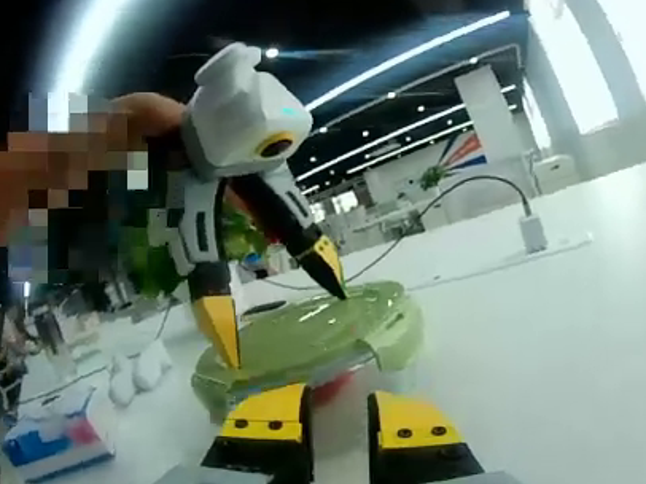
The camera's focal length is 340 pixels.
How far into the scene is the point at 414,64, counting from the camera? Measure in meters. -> 3.974 m or so.
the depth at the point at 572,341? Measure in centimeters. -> The point at 572,341 sits about 18.1 cm away.
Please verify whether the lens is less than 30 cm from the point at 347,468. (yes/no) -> yes
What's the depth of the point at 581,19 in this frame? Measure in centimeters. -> About 152.4 cm.
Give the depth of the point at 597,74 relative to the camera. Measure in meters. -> Around 1.787 m.
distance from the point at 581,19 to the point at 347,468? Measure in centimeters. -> Somewhere around 292.4 cm.
